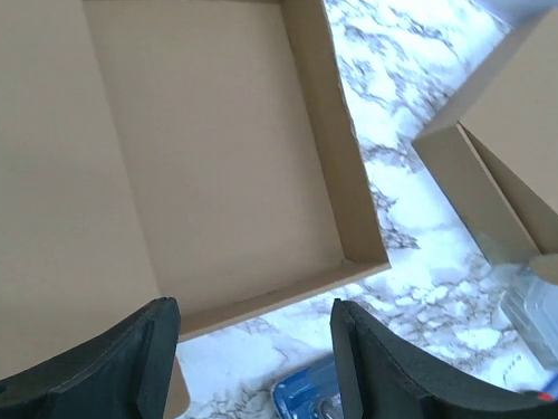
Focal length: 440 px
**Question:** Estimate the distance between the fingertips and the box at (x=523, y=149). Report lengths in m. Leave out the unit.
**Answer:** 0.405

